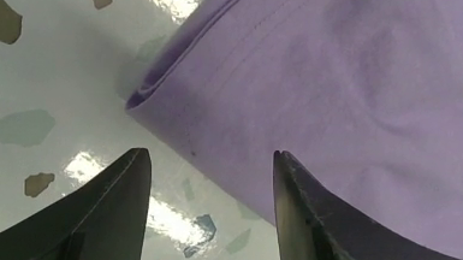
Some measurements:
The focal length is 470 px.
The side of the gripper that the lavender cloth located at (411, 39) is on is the right.
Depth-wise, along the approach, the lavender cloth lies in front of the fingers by 8.2 centimetres.
